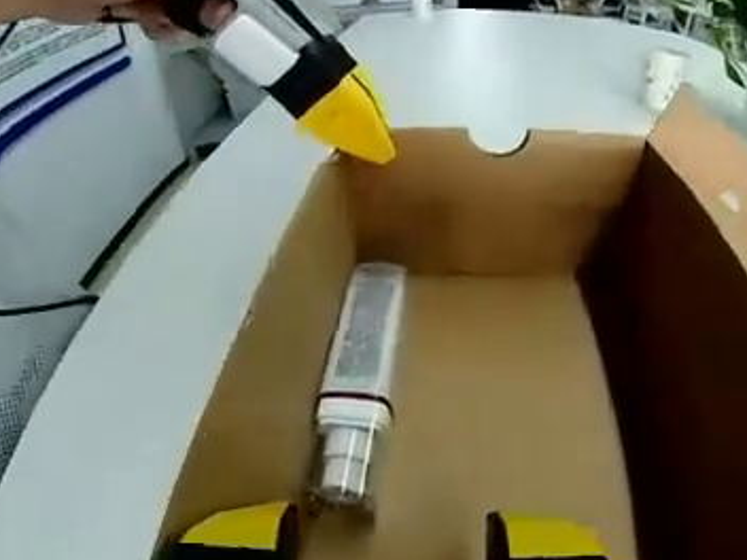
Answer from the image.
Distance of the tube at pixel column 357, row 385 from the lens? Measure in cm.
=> The camera is 17.2 cm from the tube at pixel column 357, row 385.
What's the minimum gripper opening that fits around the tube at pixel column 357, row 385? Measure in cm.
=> That'd be about 2.7 cm.
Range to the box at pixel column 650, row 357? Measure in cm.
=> 17.9 cm, roughly.
